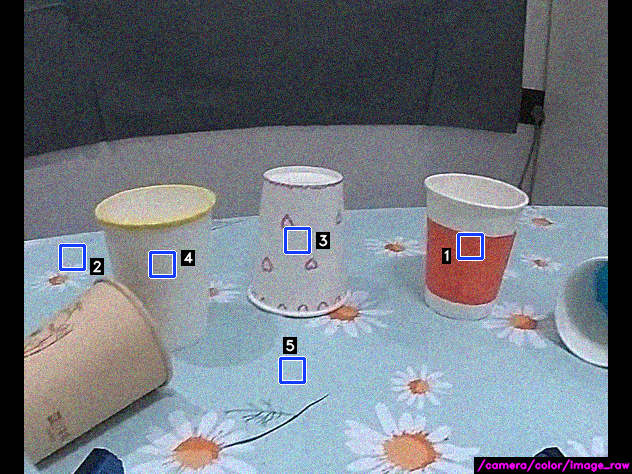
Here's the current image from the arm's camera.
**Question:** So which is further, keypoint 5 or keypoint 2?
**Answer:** Keypoint 2 is farther.

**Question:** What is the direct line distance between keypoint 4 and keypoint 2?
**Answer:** Roughly 21.2 cm in a straight line.

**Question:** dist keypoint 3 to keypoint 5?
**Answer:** Close to 8.6 cm.

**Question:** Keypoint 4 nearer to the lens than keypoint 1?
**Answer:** Yes.

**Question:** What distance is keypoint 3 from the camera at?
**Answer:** Somewhere near 32.7 cm.

